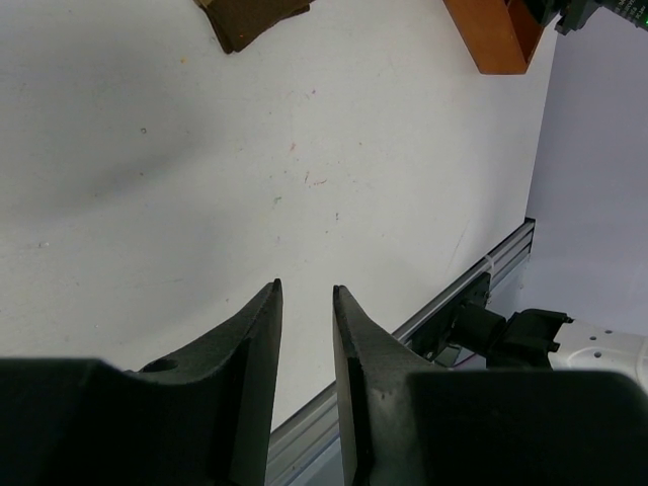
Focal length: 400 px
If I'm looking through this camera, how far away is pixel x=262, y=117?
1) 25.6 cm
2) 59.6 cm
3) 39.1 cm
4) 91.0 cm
1
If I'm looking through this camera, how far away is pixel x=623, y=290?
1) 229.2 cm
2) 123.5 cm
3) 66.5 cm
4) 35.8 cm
3
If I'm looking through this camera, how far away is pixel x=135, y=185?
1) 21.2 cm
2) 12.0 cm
1
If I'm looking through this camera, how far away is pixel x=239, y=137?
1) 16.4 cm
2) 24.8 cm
2
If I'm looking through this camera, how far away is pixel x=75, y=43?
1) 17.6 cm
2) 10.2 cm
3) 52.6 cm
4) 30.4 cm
1
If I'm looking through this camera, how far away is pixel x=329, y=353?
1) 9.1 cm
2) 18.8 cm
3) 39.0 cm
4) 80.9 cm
3
